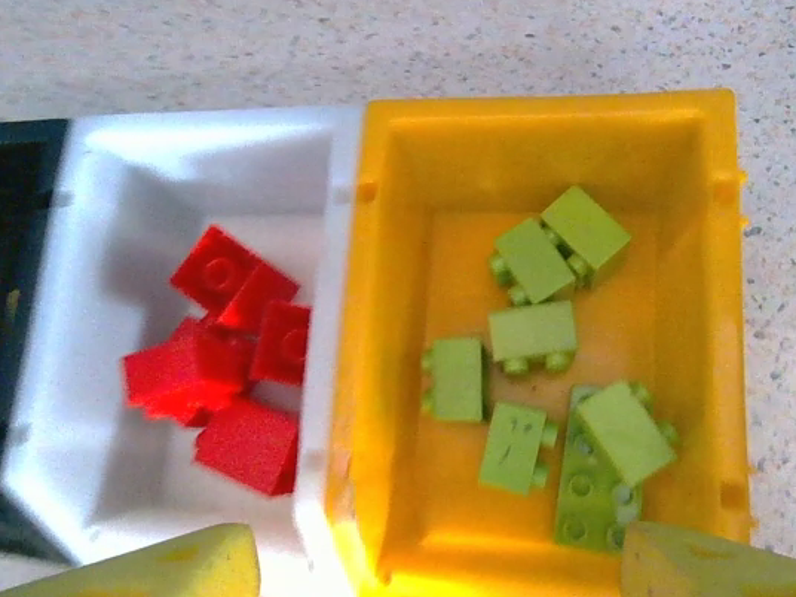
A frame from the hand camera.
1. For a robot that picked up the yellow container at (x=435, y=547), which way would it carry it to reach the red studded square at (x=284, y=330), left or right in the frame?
Left.
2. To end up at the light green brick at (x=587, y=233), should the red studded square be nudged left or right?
Right.
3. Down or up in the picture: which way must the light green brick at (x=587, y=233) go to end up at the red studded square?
Down.
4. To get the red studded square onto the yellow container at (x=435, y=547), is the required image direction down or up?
Down.
